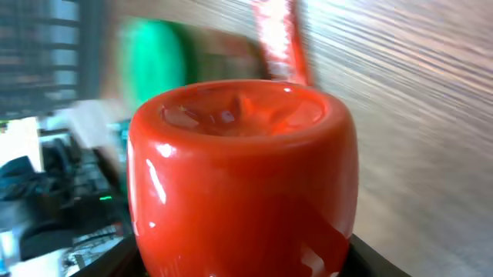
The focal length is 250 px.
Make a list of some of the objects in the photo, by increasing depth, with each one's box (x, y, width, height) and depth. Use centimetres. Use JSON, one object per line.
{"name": "jar with green lid", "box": [119, 18, 148, 93], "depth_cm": 15.8}
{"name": "red plastic packet", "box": [253, 0, 61, 86], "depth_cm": 18.2}

